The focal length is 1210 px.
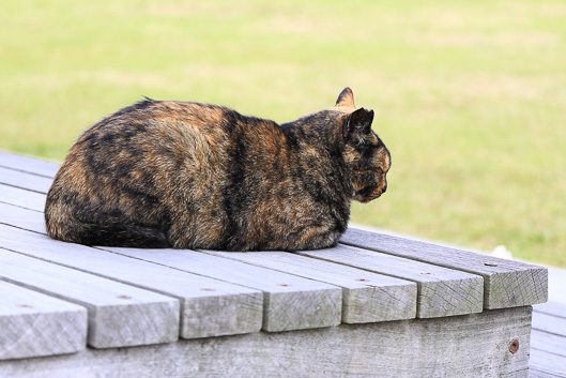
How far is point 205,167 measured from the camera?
338cm

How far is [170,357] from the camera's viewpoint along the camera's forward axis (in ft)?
9.03

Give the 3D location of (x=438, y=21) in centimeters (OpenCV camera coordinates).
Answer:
(256, -276, 1997)

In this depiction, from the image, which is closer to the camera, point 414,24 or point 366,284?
point 366,284

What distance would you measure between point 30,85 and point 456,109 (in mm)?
4998

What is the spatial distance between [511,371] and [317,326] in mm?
767

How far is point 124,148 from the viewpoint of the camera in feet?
10.9

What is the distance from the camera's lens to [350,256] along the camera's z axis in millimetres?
3446

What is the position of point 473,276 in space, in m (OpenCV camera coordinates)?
(0.50, 0.23, 3.19)

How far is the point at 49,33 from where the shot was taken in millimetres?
18322

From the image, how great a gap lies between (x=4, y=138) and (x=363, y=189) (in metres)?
7.87

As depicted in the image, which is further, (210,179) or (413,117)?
(413,117)

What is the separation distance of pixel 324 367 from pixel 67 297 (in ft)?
2.35

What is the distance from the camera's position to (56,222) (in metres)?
3.37

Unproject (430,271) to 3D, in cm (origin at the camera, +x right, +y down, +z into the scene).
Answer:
(39, 22, 324)

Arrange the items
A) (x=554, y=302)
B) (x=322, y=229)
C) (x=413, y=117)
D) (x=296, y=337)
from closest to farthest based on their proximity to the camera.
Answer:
(x=296, y=337), (x=322, y=229), (x=554, y=302), (x=413, y=117)

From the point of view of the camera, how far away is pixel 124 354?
268 centimetres

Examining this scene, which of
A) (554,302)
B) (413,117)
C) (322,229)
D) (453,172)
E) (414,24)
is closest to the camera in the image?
(322,229)

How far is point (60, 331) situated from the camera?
8.30 ft

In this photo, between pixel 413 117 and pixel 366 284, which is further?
pixel 413 117

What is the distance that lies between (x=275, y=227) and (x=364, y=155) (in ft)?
1.23

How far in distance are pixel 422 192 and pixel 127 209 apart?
6176mm

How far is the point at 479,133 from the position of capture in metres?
11.9
